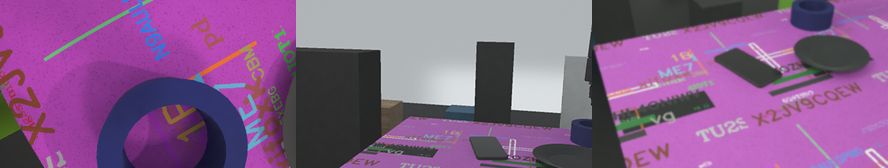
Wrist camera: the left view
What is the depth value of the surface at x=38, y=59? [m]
Roughly 0.209 m.
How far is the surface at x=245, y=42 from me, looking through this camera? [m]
I'd estimate 0.221 m.
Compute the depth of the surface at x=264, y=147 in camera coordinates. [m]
Estimated at 0.228 m.
